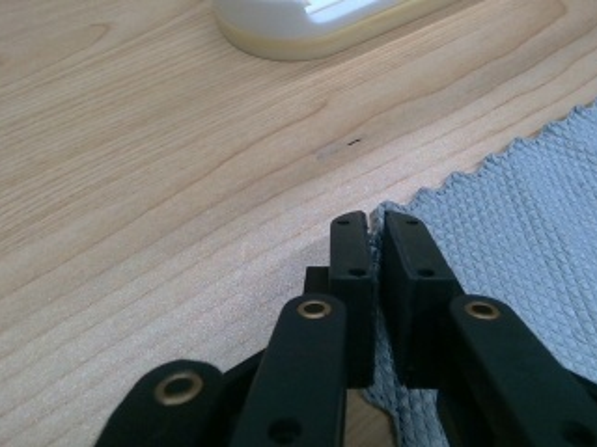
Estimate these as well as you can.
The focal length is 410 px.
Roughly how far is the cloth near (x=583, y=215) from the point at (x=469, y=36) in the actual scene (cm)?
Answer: 10.1
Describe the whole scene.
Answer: A black gripper with brass-coloured rings at its joints is closed on the edge of a blue textured cloth with a zigzag border. The cloth lies on a light wood-grain surface. At the top, part of a white object with a pale yellow base is visible.
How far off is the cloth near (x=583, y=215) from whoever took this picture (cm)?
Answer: 10.2
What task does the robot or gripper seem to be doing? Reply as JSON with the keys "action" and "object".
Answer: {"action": "gripping the edge, perhaps to fold or move it", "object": "blue cloth"}
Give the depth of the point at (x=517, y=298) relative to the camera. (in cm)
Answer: 9.0
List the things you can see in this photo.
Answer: I can see a black gripper, a blue cloth, a light wooden surface and part of a white object with a pale yellow base.
